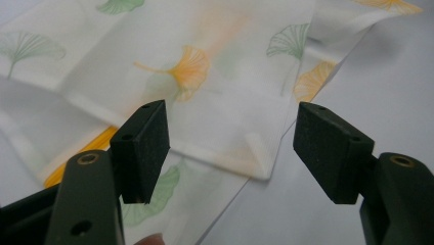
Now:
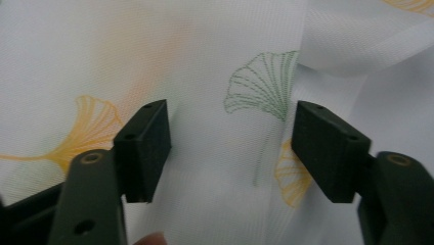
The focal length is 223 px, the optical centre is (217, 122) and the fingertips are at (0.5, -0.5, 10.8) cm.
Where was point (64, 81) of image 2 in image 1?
[175, 37]
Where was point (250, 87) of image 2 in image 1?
[282, 42]
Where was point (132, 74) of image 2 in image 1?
[213, 36]
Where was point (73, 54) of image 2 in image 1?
[180, 24]
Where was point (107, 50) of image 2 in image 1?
[199, 23]
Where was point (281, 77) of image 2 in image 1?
[300, 37]
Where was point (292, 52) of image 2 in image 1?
[306, 24]
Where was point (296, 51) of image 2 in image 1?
[308, 23]
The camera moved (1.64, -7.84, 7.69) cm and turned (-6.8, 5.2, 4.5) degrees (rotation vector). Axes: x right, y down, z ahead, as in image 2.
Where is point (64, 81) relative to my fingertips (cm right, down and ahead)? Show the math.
Same point in image 1: (175, 37)
Lens distortion: small
Corrected for the turn = (175, 37) rotated by (6.8, -5.2, -4.5) degrees = (142, 7)
Shift in x = 142 - 64 = 78 px
Pixels from centre = 142 - 217 = -75 px
Depth = (focal length * move right - pixels from centre * move ahead) / shift = (223 * 1.64 - (-75) * 7.69) / 78 = (365.72 - (-576.75)) / 78 = 942.47 / 78 = 12.1 cm
Right of the camera = (x - centre x) * depth / focal length = (64 - 217) * 12.1 / 223 = -8.3 cm
Down from the camera = (y - centre y) * depth / focal length = (81 - 122) * 12.1 / 223 = -2.2 cm
Offset = (right, down, depth) - fingertips = (-8.3, -2.2, 12.1) - (0.5, -0.5, 10.8) = (-8.8, -1.7, 1.3) cm
Between the fingers? no
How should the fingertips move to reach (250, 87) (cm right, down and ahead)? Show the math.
Same point in image 1: (282, 42)
Lens distortion: small
Corrected for the turn = (282, 42) rotated by (6.8, -5.2, -4.5) degrees = (256, 8)
Shift in y = 8 - 87 = -79 px
Pixels from centre = 8 - 122 = -114 px
Depth = (focal length * move down - pixels from centre * move ahead) / shift = (223 * (-7.84) - (-114) * 7.69) / (-79) = (-1748.32 - (-876.66)) / (-79) = -871.66 / (-79) = 11.0 cm
Right of the camera = (x - centre x) * depth / focal length = (250 - 217) * 11.0 / 223 = 1.6 cm
Down from the camera = (y - centre y) * depth / focal length = (87 - 122) * 11.0 / 223 = -1.7 cm
Offset = (right, down, depth) - fingertips = (1.6, -1.7, 11.0) - (0.5, -0.5, 10.8) = (1.1, -1.2, 0.2) cm
Between the fingers? maybe
